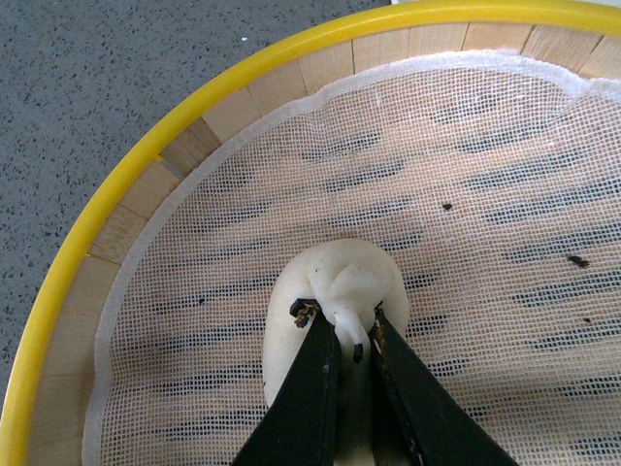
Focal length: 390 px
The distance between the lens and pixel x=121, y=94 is 0.208m.
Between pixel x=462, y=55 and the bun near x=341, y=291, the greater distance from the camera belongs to pixel x=462, y=55.
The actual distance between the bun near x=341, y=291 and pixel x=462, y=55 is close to 0.089m.
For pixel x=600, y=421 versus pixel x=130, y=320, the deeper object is pixel x=130, y=320.
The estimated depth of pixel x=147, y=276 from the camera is 0.129m.
